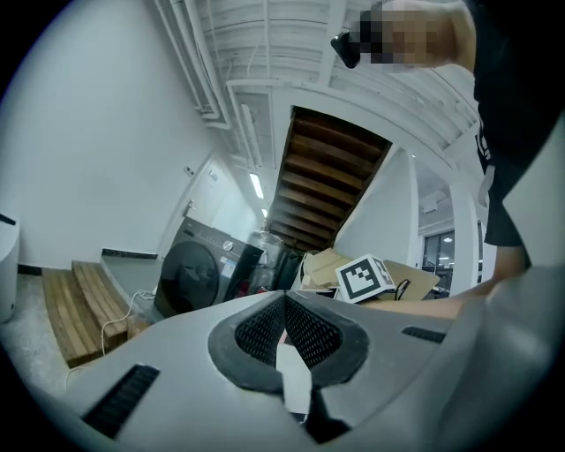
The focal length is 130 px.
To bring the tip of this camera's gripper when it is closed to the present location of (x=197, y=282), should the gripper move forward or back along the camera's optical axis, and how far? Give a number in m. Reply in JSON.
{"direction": "forward", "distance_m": 0.617}

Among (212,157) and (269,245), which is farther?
(212,157)

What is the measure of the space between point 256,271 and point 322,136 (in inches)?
74.80

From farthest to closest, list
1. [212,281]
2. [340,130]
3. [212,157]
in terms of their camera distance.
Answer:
[212,157], [340,130], [212,281]

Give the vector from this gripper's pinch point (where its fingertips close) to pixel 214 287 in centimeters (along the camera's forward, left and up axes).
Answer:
(60.4, 42.2, -32.2)

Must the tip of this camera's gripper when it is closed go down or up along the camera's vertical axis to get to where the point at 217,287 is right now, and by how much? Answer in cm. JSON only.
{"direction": "down", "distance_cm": 33.0}

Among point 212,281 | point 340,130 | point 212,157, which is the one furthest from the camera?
point 212,157

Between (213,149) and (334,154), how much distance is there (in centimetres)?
205.0

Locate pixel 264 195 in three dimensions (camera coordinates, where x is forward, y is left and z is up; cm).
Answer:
(390.0, 57.0, 89.4)

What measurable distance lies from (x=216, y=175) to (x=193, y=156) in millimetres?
731

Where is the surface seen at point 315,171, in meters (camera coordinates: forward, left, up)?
(1.753, -0.445, 0.748)

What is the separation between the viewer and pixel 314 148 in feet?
5.073

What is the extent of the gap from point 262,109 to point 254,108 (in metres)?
0.119

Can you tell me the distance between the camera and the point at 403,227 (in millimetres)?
940

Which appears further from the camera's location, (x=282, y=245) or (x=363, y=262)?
(x=282, y=245)

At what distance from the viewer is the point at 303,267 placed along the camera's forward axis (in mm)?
1624

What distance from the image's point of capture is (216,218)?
9.714 ft

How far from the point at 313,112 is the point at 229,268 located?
1.885 metres

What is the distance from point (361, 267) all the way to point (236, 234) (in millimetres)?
4265

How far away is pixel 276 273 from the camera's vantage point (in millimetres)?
1735

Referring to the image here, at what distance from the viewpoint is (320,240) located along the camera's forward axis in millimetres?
2604

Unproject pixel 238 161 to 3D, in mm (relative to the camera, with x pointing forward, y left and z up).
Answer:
(2653, 968, 1377)

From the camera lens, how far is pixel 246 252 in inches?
34.09

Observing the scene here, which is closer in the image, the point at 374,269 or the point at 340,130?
the point at 374,269

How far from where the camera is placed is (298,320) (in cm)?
8.2

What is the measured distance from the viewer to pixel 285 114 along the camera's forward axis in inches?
51.62

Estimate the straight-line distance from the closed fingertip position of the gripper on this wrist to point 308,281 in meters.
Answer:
0.729
